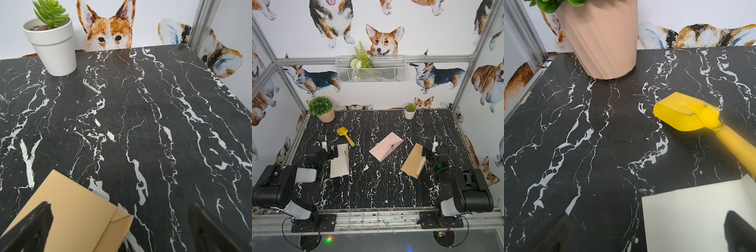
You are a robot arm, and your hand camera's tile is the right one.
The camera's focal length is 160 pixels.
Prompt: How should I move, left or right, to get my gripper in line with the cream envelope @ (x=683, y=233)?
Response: right

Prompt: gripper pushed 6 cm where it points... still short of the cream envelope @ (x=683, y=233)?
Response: No.

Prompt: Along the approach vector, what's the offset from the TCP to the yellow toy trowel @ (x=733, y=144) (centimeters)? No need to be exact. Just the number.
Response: 9

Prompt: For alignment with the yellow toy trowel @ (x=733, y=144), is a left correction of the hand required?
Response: No.

